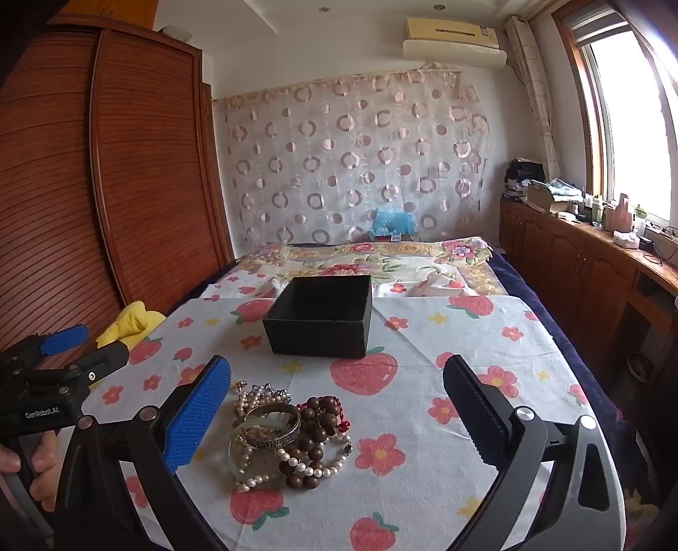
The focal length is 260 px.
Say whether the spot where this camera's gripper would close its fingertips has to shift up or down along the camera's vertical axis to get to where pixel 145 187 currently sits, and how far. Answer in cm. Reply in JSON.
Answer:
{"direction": "up", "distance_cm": 44.5}

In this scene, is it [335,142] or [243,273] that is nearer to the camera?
[243,273]

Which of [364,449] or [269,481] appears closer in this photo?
[269,481]

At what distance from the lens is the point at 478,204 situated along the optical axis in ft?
6.257

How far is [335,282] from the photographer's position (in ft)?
1.353

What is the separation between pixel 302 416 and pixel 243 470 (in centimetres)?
8.1

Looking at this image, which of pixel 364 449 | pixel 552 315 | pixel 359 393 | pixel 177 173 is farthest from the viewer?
pixel 552 315

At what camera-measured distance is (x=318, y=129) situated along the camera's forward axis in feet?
6.135

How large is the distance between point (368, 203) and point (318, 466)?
2121 mm

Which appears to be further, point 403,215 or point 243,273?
point 403,215

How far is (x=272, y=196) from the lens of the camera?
85.40 inches

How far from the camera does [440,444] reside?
19.3 centimetres

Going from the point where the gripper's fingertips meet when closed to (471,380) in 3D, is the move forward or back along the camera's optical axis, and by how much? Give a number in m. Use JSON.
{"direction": "back", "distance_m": 0.051}

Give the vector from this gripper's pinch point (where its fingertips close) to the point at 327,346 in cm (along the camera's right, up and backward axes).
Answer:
(-1.4, -3.8, -18.7)

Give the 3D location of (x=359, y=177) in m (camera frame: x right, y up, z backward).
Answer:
(0.179, 0.885, -2.017)

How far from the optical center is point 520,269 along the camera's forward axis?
165.7cm

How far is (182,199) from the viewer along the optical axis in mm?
1066

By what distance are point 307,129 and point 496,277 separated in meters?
1.800

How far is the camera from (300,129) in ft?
6.173

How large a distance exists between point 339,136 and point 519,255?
1.717 m

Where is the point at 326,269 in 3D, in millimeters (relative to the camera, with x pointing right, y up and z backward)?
(-58, 83, -1340)

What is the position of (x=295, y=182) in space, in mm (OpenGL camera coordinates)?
(-368, 877, -2093)

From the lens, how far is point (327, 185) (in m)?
2.071

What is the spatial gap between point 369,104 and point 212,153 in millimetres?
1417

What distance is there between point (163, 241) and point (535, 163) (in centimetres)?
252.5

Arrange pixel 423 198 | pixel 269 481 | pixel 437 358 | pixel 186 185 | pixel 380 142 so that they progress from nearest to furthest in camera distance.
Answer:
pixel 269 481, pixel 437 358, pixel 186 185, pixel 380 142, pixel 423 198

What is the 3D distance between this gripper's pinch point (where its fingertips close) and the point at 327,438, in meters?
0.138
